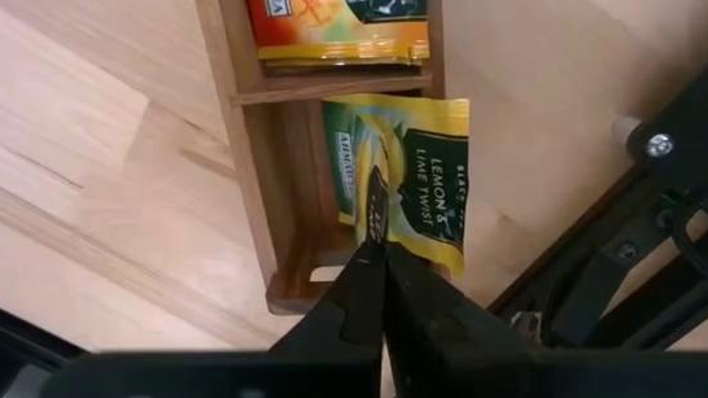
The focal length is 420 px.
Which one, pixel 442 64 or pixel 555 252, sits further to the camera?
pixel 555 252

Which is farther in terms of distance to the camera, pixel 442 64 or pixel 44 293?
pixel 44 293

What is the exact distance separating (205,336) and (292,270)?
0.386 ft

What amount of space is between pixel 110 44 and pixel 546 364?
219 millimetres

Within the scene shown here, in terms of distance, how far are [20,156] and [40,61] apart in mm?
56

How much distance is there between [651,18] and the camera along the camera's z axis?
0.172 m

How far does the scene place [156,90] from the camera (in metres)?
0.199

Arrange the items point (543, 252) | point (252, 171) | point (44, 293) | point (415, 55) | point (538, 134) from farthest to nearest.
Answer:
1. point (44, 293)
2. point (543, 252)
3. point (538, 134)
4. point (252, 171)
5. point (415, 55)

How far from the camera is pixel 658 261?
211mm

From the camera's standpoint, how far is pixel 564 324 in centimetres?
18.9

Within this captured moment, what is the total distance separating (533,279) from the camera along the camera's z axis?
0.703 feet

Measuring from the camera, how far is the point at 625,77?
0.182 meters

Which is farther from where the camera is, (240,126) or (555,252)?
(555,252)

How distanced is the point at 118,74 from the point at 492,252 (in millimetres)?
205

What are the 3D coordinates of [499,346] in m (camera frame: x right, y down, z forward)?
(0.020, 0.020, 0.058)

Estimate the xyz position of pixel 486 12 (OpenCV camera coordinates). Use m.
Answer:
(0.055, -0.078, 0.176)

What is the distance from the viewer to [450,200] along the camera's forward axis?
0.144 meters

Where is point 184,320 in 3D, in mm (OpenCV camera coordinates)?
(-104, 75, 259)

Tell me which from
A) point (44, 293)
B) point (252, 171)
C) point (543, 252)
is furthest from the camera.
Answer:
point (44, 293)

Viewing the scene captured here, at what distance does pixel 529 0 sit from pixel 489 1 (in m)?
0.016

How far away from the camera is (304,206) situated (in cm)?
20.7

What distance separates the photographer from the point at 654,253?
21.0 cm

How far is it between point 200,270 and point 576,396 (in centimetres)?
23.3
